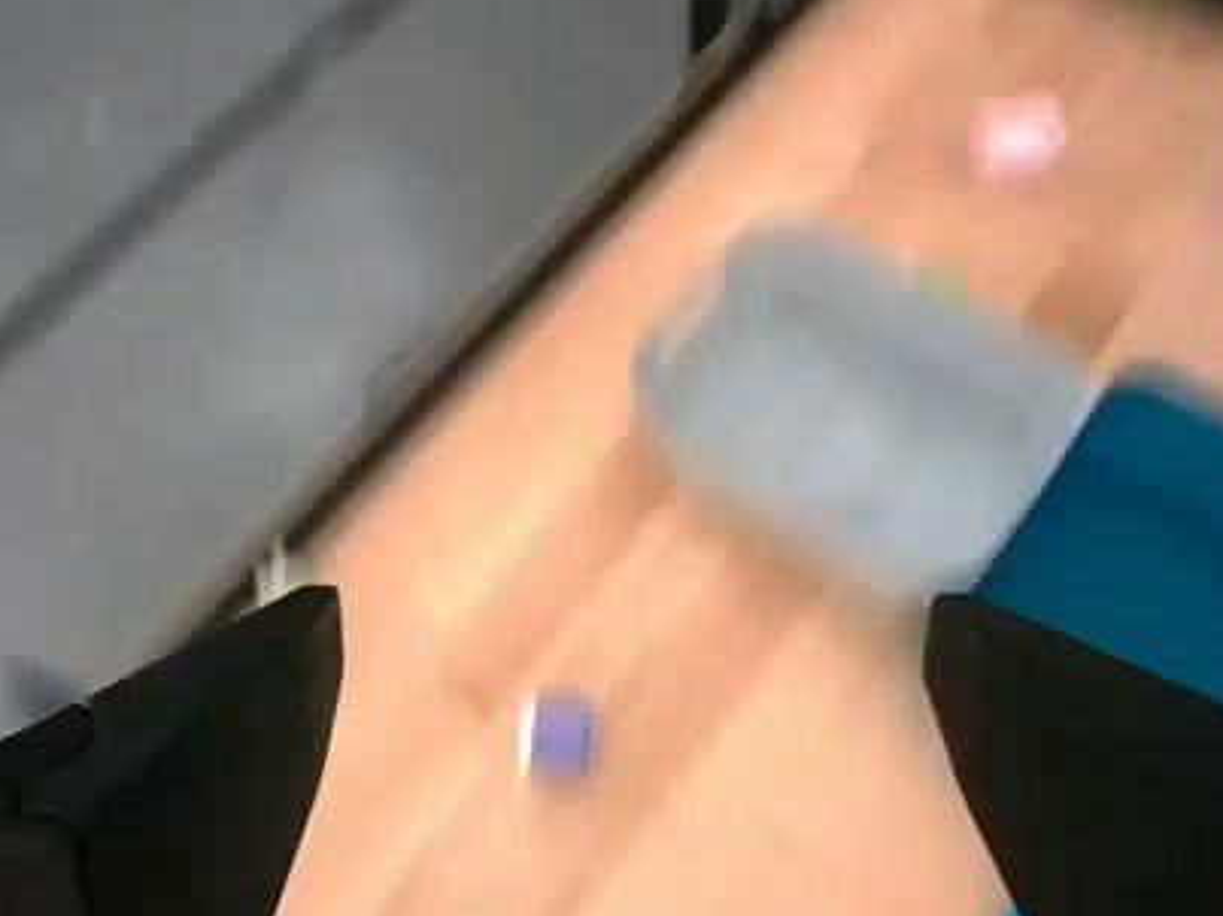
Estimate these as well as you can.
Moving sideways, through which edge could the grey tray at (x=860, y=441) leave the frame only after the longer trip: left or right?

left

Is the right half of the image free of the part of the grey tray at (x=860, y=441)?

no

